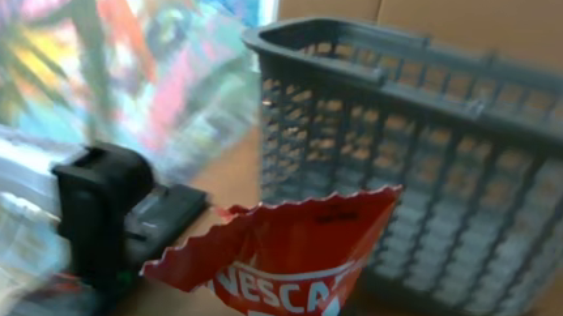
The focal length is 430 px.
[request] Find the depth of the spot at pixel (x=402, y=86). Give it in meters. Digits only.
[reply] 0.382
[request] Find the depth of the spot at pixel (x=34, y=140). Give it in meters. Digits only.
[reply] 0.435
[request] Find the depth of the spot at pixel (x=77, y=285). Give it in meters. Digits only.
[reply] 0.444
